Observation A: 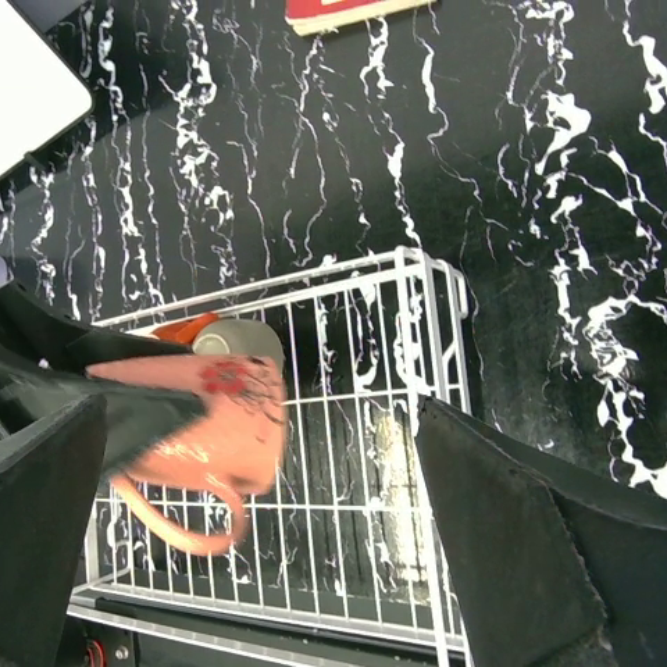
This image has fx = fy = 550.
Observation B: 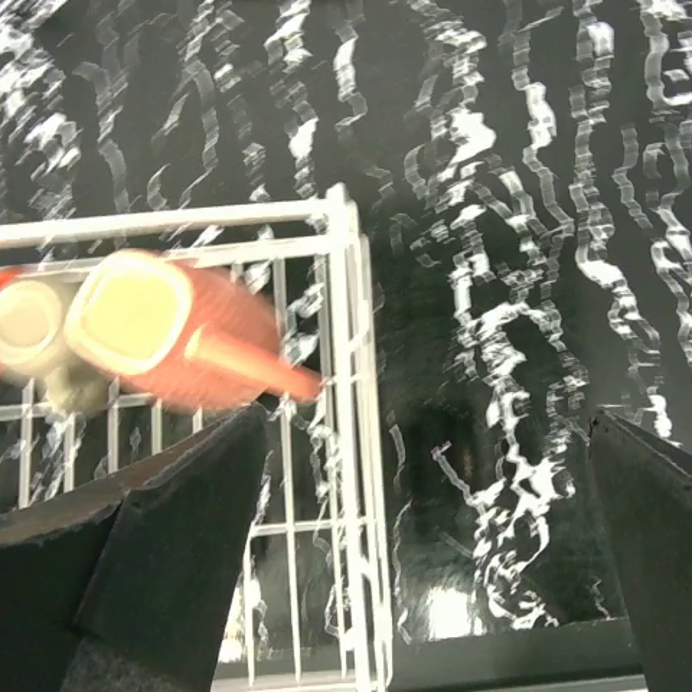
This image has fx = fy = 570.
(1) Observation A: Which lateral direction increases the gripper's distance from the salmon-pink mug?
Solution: Right
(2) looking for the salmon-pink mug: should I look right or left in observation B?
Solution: Left
